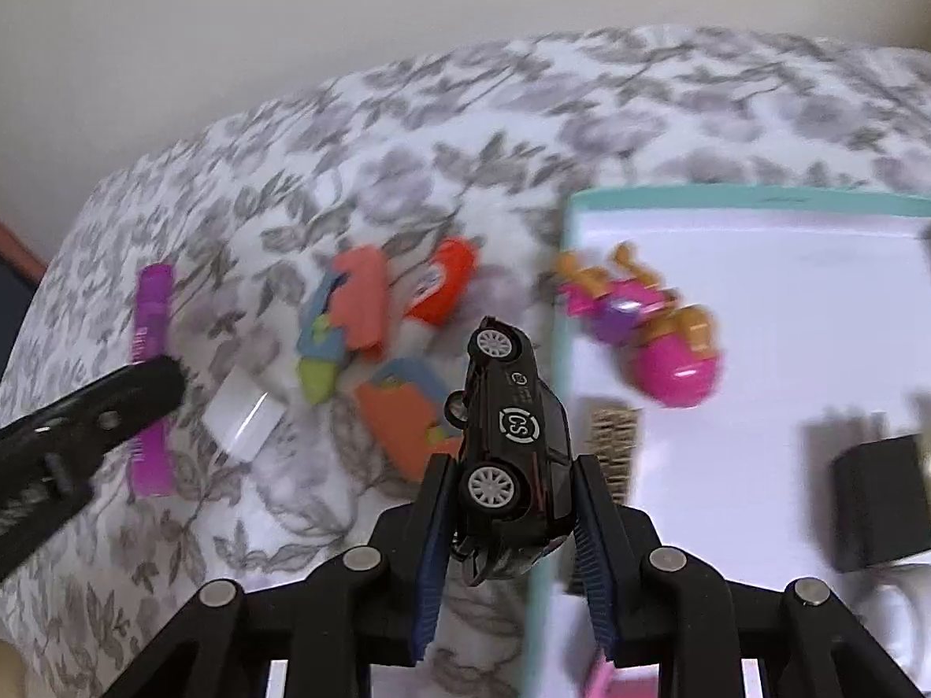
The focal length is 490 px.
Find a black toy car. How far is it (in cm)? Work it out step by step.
Position in the image: (512, 447)
Endpoints: (459, 451), (571, 448)
Apparent size = √((571 - 459)² + (451 - 448)²) = 112 px
Real size ≈ 2.6 cm
Depth = focal length × real size / apparent size = 490 × 2.6 / 112 = 11.4 cm
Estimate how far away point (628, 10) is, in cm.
35.9
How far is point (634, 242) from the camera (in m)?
0.252
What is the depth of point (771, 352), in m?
0.206
